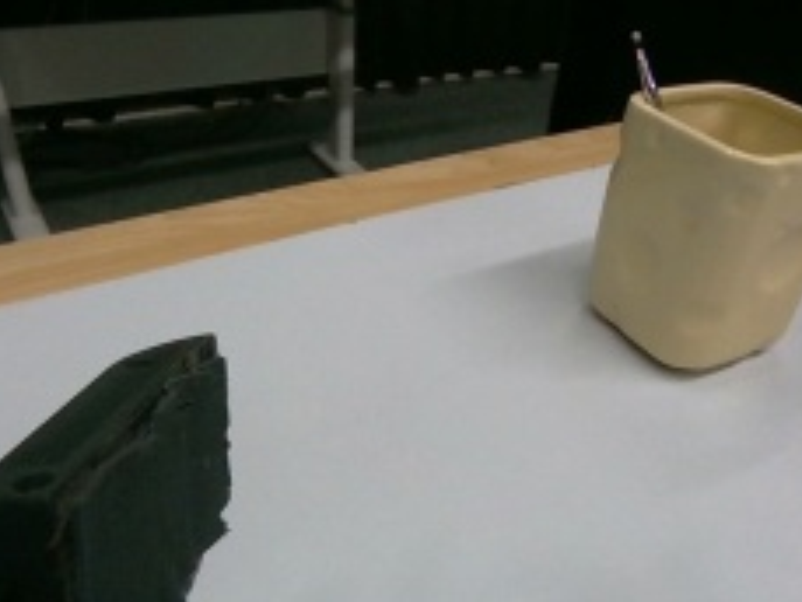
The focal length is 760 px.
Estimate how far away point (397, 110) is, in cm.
232.3
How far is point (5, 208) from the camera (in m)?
1.607
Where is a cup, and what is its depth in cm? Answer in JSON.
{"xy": [737, 166], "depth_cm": 29.4}
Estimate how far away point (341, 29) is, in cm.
170.6
